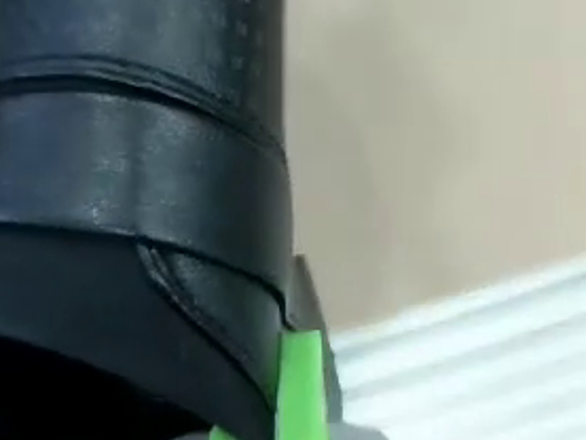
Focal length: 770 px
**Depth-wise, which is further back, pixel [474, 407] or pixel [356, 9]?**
pixel [474, 407]

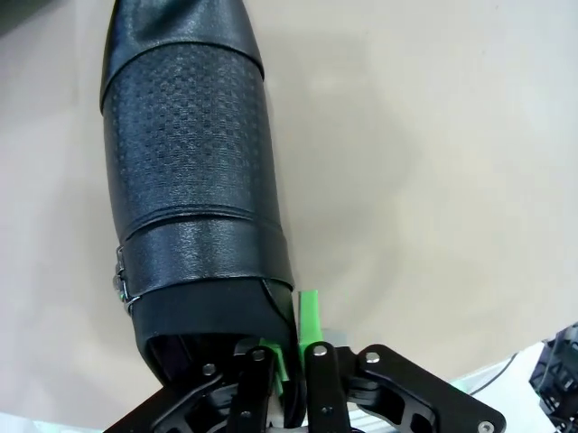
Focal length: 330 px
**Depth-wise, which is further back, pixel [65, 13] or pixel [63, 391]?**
pixel [63, 391]

